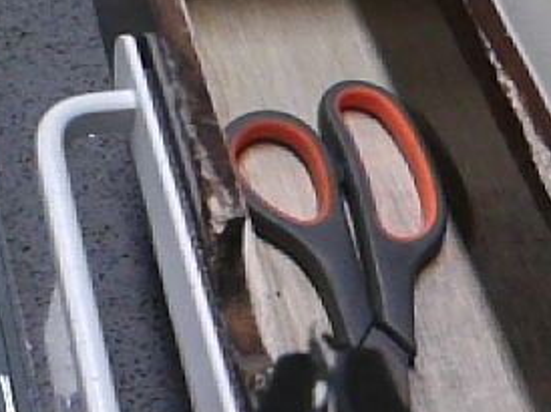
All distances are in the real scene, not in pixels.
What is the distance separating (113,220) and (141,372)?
0.07 metres

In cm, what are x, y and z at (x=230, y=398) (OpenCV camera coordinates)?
(-1.1, 4.6, 23.9)

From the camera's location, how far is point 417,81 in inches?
13.55

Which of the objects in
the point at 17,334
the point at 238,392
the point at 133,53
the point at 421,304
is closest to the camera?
the point at 238,392

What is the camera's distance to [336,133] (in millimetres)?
324

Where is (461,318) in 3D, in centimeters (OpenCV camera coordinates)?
(5.8, 3.5, 30.5)

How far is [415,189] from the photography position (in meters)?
0.33

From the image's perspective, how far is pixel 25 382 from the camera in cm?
40.8

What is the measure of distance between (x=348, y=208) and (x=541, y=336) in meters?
0.07

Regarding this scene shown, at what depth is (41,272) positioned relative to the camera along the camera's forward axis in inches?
16.95

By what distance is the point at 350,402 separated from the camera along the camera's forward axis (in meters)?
0.10

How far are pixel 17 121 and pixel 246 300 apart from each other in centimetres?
25.2

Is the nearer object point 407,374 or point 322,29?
point 407,374

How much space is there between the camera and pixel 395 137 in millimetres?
334

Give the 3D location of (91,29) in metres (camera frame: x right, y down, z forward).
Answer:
(-0.093, -0.090, 0.503)

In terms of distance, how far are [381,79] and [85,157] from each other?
171mm

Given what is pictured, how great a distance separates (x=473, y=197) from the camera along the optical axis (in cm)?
29.9

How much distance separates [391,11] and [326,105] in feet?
0.19

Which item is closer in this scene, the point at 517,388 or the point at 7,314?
the point at 517,388

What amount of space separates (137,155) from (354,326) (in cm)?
8.2

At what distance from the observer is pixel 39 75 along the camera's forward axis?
1.584 feet

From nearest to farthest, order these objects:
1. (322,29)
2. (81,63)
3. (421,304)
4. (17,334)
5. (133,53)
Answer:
1. (133,53)
2. (421,304)
3. (322,29)
4. (17,334)
5. (81,63)

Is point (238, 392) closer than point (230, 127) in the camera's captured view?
Yes
